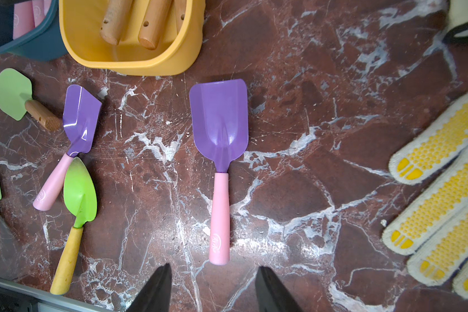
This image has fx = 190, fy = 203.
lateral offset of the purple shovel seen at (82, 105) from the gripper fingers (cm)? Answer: 20.0 centimeters left
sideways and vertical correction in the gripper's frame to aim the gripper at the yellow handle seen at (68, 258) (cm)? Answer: 23.7 centimeters left, 17.4 centimeters down
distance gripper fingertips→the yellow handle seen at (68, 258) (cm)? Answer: 32.9 centimeters
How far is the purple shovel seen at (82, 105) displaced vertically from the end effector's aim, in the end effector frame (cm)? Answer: 3.7 centimeters up
